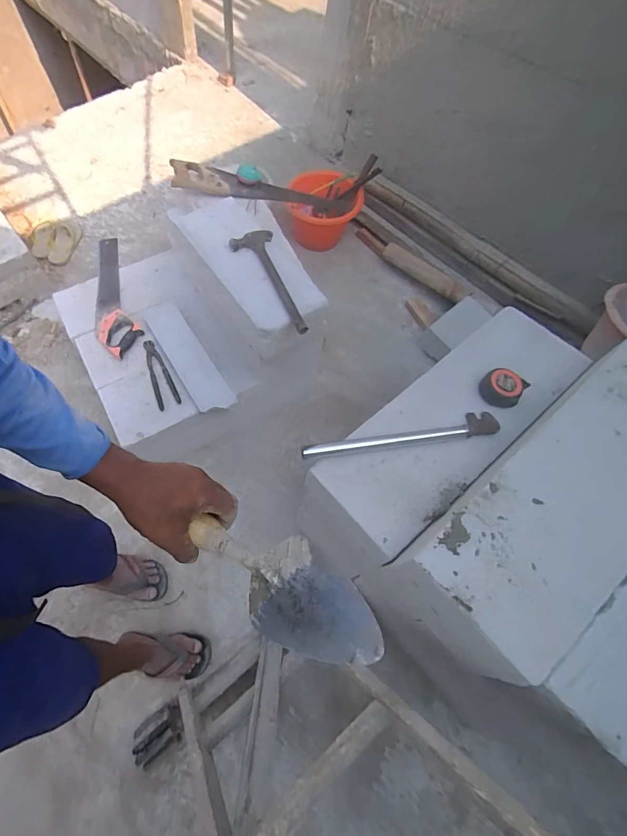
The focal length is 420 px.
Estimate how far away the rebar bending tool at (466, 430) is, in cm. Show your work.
Opposite edges: (302, 449), (499, 423)
Real size across the view ≈ 36.9 cm
Apparent size = √((499 - 302)² + (449 - 423)²) = 199 px
Distance from the camera = focal length × real size / apparent size = 420 × 36.9 / 199 = 77.9 cm
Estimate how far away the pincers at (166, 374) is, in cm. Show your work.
Opposite edges: (142, 343), (164, 409)
Real size across the view ≈ 19.1 cm
Apparent size = √((164 - 142)² + (409 - 343)²) = 70 px
Distance from the camera = focal length × real size / apparent size = 420 × 19.1 / 70 = 114.6 cm
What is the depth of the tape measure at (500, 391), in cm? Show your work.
Opposite edges: (483, 376), (518, 401)
Real size across the view ≈ 8.3 cm
Apparent size = √((518 - 483)² + (401 - 376)²) = 43 px
Distance from the camera = focal length × real size / apparent size = 420 × 8.3 / 43 = 81.1 cm
